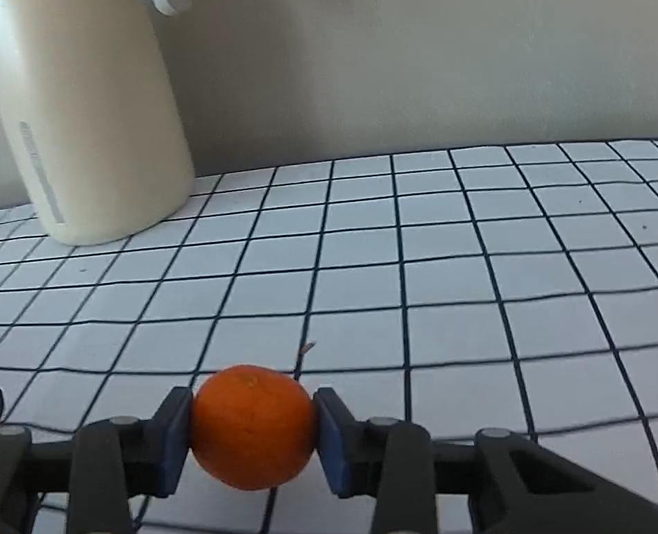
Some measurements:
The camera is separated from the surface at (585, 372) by 19.4 centimeters.
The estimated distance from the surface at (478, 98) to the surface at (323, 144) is 14.1 centimeters.
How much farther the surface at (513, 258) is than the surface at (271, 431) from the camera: 15.1 centimeters.
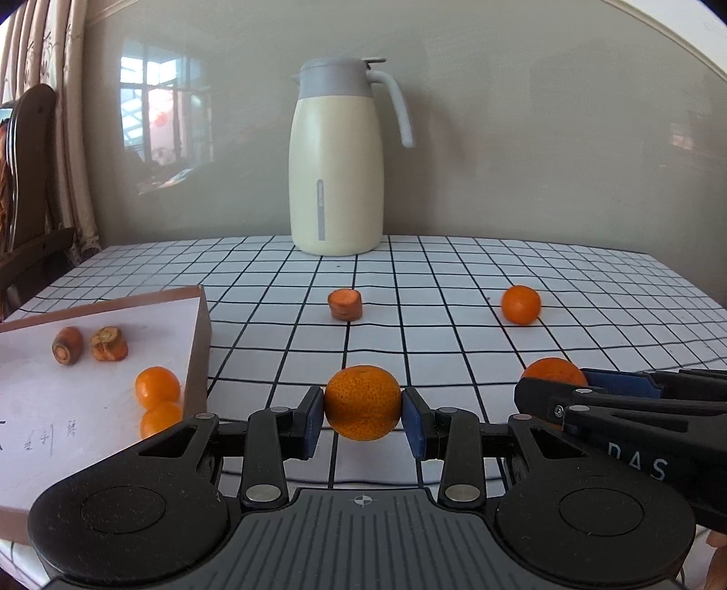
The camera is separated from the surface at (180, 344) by 26.2 centimeters.
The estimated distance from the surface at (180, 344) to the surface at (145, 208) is 46.6 centimeters.
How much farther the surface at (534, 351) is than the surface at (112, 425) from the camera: 8.6 centimeters.
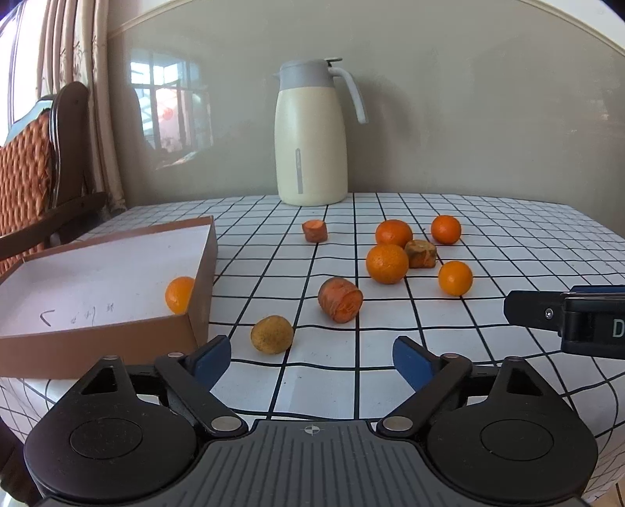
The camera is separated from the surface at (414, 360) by 11.2 centimeters.
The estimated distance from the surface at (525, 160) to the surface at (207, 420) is 76.7 centimeters.
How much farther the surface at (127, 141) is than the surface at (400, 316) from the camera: 40.2 centimeters.
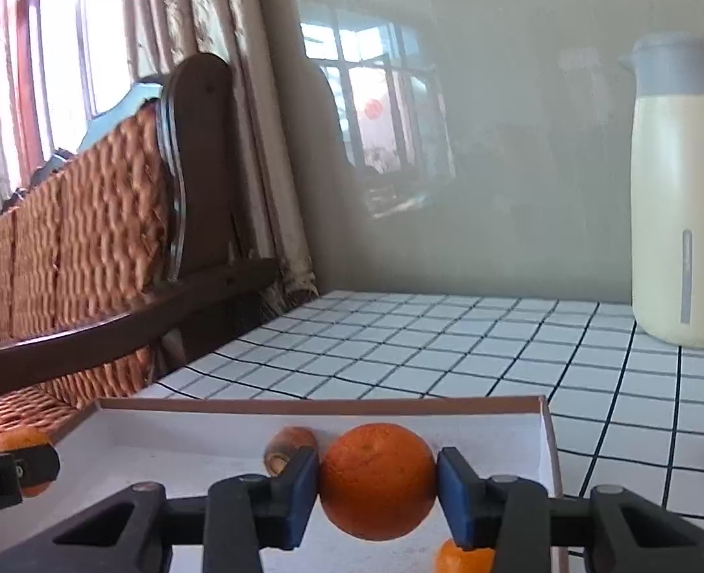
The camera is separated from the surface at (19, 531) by 23.3 centimeters.
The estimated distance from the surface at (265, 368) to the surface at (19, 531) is 28.3 centimeters.
